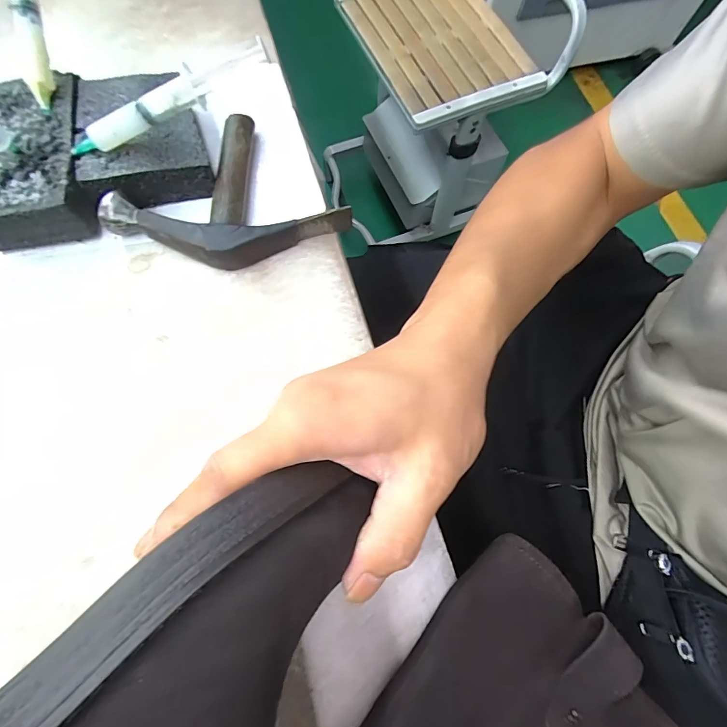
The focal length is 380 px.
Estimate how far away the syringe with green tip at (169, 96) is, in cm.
25.2
